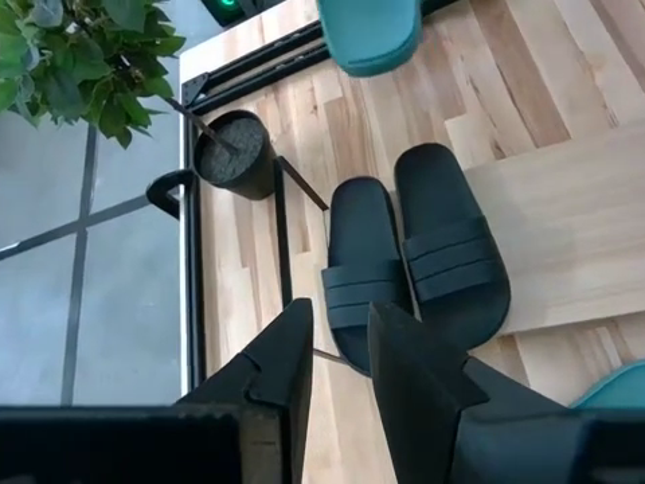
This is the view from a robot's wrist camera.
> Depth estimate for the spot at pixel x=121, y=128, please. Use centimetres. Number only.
42.0
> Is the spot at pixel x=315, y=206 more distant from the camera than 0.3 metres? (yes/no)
yes
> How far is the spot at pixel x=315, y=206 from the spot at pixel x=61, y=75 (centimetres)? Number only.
37.8
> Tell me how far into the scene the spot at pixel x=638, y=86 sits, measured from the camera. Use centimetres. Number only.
53.6
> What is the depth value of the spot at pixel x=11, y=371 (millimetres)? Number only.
2046
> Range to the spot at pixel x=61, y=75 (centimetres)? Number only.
35.0
